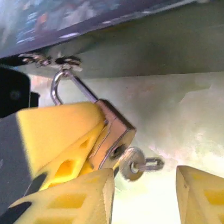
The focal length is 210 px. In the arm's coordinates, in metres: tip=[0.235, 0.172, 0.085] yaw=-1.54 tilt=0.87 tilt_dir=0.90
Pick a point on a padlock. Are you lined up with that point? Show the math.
Padlock: pixel (111, 134)
Going straight down, the gripper lands at: (214, 151)
Offset right in the image ≈ -0.015 m
Offset up in the image ≈ 0.017 m
Image right, in the arm's axes = (cos(yaw), sin(yaw)) = (cos(-1.54), sin(-1.54)) = (0.031, -1.000)
Image up, in the arm's axes = (-sin(yaw), cos(yaw)) = (1.000, 0.031)
Move = offset right · image right + offset up · image up = -0.015 · (0.031, -1.000) + 0.017 · (1.000, 0.031) = (0.017, 0.016) m
Goal = tip + move = (0.235, 0.172) + (0.017, 0.016) = (0.252, 0.188) m
Distance to move = √(0.017² + 0.016²) = 0.023 m
Lined up (within 0.02 m)? 0.023 ≥ 0.02, so no
